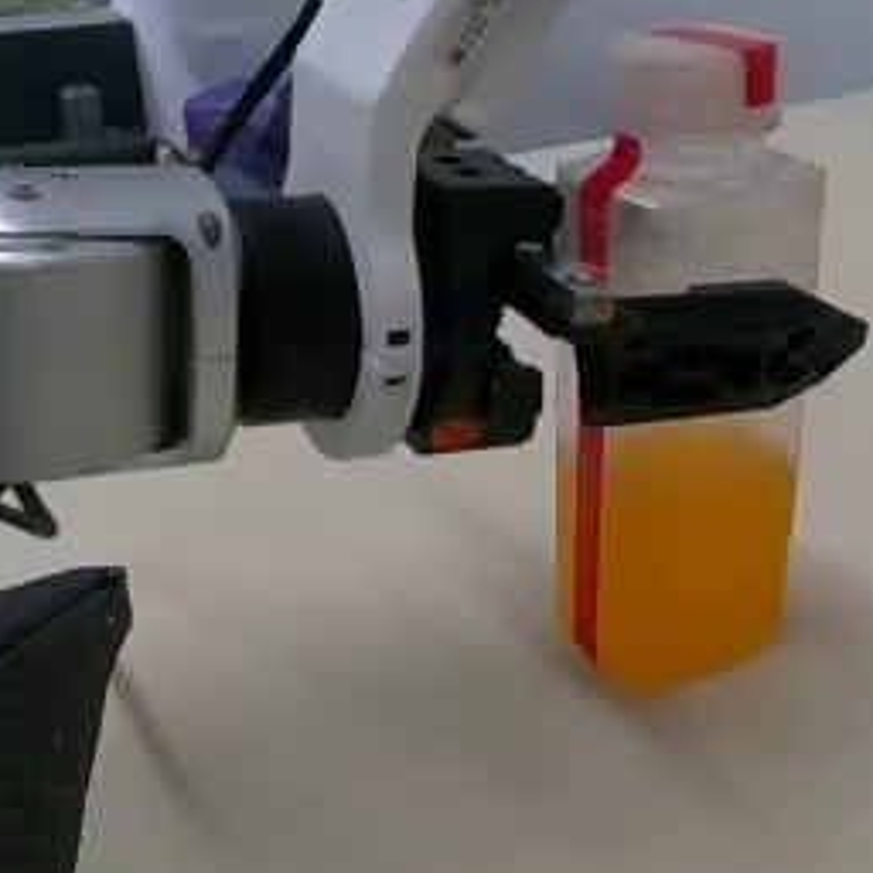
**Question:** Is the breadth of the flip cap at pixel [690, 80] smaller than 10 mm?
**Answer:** no

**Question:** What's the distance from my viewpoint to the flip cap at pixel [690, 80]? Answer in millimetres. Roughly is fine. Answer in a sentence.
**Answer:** In camera coordinates, the flip cap at pixel [690, 80] has a depth of 276 mm.

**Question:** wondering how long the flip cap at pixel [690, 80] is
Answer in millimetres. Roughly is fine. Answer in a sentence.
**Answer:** Along its longest axis, the flip cap at pixel [690, 80] measures 34 mm.

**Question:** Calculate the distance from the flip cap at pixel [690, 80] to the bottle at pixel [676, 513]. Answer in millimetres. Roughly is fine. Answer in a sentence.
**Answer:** The Euclidean distance from the flip cap at pixel [690, 80] to the bottle at pixel [676, 513] measures 102 mm.

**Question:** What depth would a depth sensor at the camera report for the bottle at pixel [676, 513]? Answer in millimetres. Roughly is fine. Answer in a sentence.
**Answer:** From the look of it, the bottle at pixel [676, 513] is 323 mm from the camera.

